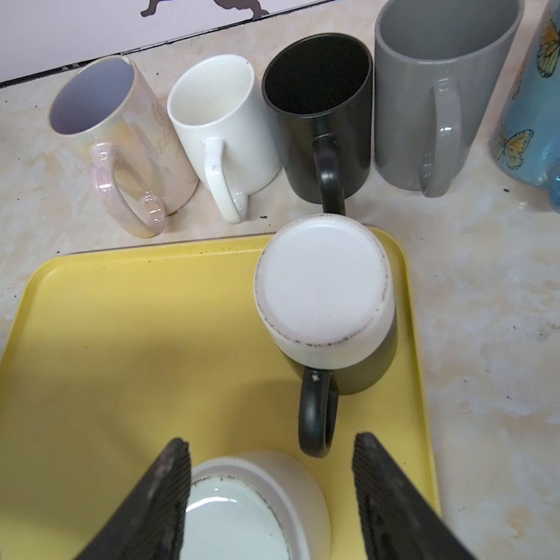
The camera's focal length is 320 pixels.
**If this photo were flipped vertically, top to bottom, would the dark mug at (316, 86) be on the right or left side of the cream mug at (151, 160)?**
right

**Would shifting the cream mug at (151, 160) a little to the right in the picture bring it closer to the dark mug at (316, 86) there?**
yes

